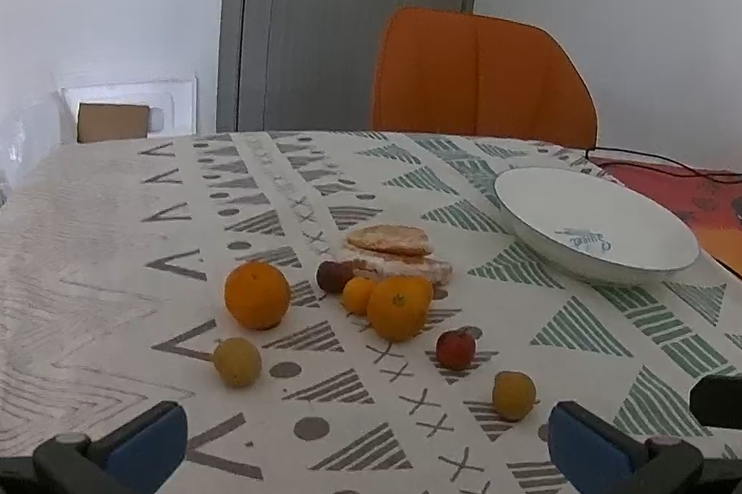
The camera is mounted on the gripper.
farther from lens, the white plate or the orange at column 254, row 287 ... white plate
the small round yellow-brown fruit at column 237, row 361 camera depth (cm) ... 29.0
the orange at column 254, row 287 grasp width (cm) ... 4.2
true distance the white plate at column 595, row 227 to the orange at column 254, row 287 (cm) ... 35.7
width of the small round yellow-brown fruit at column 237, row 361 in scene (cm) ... 2.5
